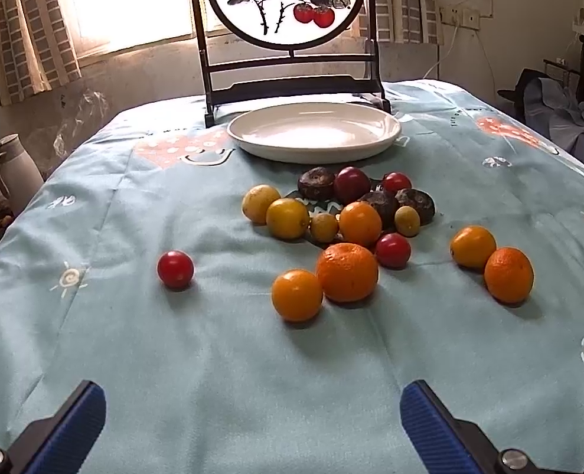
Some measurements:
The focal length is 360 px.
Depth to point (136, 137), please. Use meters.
0.602 m
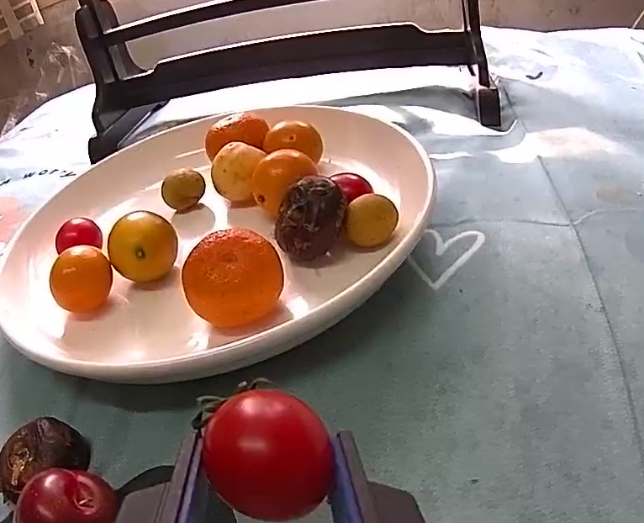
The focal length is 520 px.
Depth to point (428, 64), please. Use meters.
0.425 m
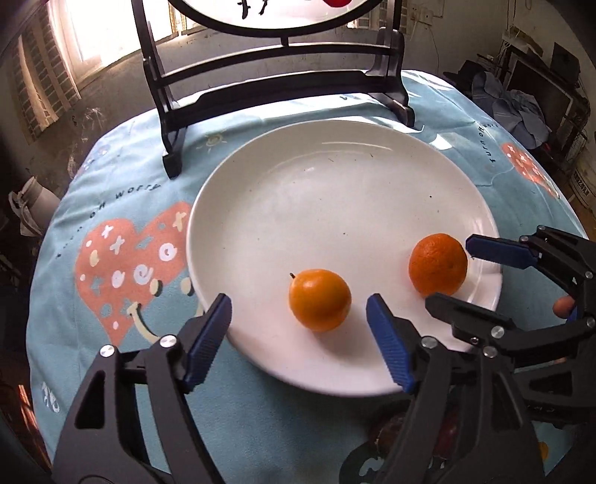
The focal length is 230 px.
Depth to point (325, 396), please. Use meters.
0.118 m
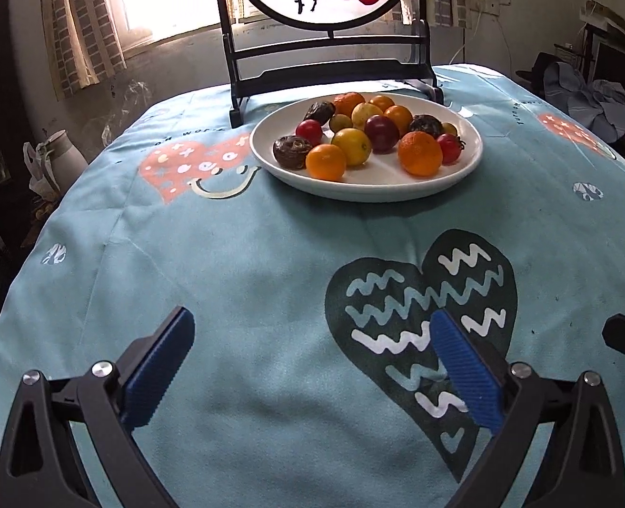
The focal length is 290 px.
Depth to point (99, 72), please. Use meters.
0.703 m
